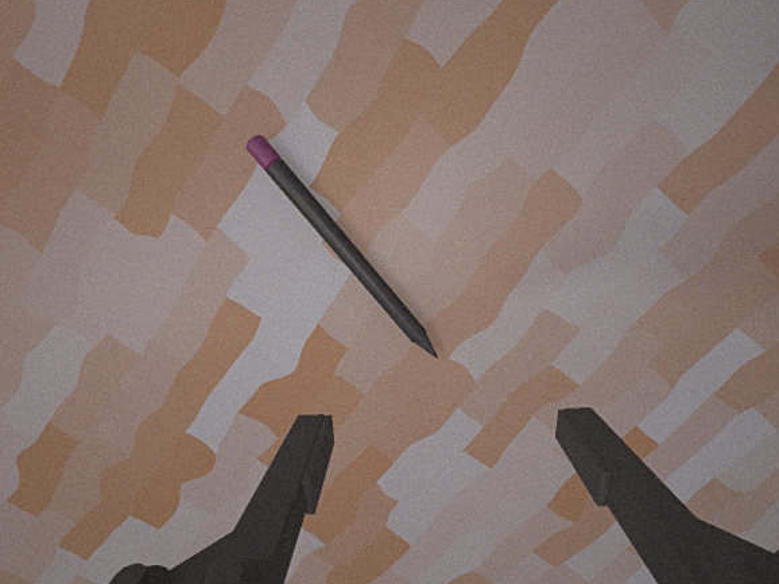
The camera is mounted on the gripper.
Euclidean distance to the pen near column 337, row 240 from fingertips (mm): 103
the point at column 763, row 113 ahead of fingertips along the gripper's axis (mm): 89
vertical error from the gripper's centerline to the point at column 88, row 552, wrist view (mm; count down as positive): 161
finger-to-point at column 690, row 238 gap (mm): 160
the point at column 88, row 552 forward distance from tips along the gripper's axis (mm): 96
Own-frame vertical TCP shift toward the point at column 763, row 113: up
